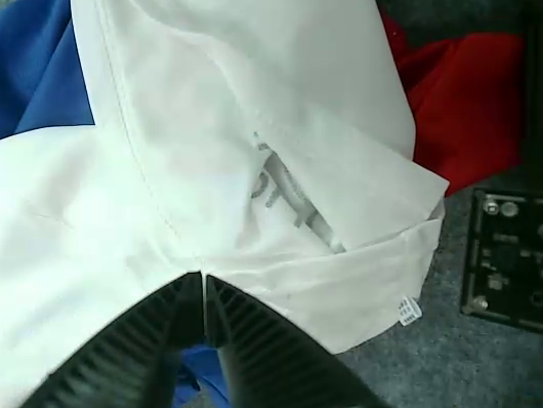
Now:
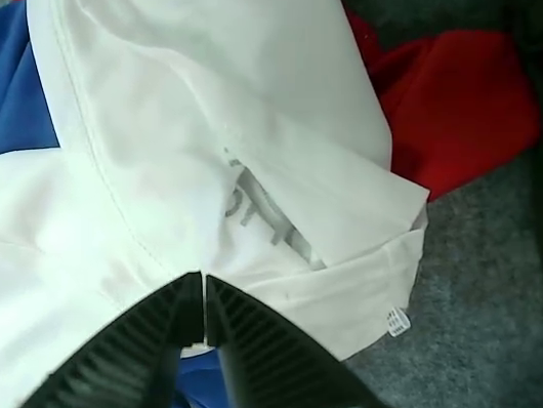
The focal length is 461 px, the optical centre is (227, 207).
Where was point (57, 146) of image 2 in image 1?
[92, 123]
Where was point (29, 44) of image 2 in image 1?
[70, 25]
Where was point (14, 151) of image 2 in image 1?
[49, 127]
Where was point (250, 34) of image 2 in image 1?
[284, 24]
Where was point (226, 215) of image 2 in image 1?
[252, 197]
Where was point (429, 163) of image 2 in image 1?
[449, 158]
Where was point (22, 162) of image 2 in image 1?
[56, 138]
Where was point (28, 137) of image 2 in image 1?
[63, 114]
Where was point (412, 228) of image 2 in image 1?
[430, 217]
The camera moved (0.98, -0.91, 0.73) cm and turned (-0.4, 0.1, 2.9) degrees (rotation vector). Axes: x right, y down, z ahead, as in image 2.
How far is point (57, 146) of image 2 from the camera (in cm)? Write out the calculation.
Match in image 1: (92, 123)
Lens distortion: small
Without the rotation = (92, 123) rotated by (0.4, -0.1, -2.9) degrees = (87, 127)
Shift in x = 87 - 57 = 30 px
Pixels from centre = 87 - 227 = -140 px
Depth = (focal length * move right - pixels from centre * move ahead) / shift = (461 * 0.98 - (-140) * 0.73) / 30 = (451.78 - (-102.2)) / 30 = 553.98 / 30 = 18.5 cm
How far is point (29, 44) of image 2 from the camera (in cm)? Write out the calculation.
Match in image 1: (70, 25)
Lens distortion: small
Without the rotation = (70, 25) rotated by (0.4, -0.1, -2.9) degrees = (60, 29)
Shift in x = 60 - 29 = 31 px
Pixels from centre = 60 - 227 = -167 px
Depth = (focal length * move right - pixels from centre * move ahead) / shift = (461 * 0.98 - (-167) * 0.73) / 31 = (451.78 - (-121.91)) / 31 = 573.69 / 31 = 18.5 cm
